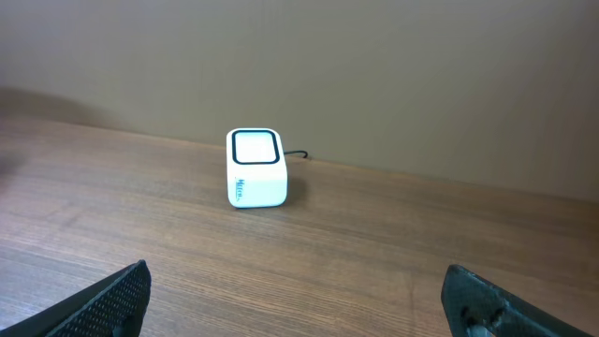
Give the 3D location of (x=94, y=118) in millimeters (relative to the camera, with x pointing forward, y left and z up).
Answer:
(740, 497, 121)

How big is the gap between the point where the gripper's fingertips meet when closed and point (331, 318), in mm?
234

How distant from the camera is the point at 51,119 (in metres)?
0.770

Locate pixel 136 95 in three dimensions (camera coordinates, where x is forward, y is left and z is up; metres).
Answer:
(0.685, 0.364, 0.163)

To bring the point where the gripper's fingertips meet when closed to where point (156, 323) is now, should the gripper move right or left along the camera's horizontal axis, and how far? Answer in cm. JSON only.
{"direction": "left", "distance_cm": 12.9}

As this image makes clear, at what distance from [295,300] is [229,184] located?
0.197 metres

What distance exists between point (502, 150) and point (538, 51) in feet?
0.564

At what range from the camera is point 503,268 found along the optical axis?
37.7cm

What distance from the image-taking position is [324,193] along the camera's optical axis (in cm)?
51.9

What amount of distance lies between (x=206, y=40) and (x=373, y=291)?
537 mm

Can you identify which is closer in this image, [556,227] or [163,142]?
[556,227]

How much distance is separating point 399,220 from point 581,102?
0.368 m

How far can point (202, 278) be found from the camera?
331mm

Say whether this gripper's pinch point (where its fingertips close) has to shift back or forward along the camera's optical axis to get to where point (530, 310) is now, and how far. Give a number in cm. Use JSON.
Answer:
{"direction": "back", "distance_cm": 2.9}

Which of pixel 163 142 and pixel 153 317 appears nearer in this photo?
pixel 153 317

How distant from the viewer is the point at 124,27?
623mm

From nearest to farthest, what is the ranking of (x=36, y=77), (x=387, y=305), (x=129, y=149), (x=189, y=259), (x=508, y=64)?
(x=387, y=305)
(x=189, y=259)
(x=508, y=64)
(x=129, y=149)
(x=36, y=77)

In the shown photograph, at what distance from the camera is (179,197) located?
474mm

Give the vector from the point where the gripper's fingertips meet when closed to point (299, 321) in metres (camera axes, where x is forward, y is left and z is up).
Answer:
(0.196, -0.003, -0.113)

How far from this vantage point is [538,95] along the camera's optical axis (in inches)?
19.89

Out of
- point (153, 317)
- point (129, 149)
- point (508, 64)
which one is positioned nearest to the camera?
point (153, 317)

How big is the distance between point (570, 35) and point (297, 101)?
1.474 ft

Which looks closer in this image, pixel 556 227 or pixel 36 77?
pixel 556 227

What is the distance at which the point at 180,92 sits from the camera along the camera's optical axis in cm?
65.6

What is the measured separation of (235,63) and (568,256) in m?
0.620

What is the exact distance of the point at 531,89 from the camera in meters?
0.504

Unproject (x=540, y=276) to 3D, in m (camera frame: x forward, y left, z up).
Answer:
(0.368, -0.298, -0.133)
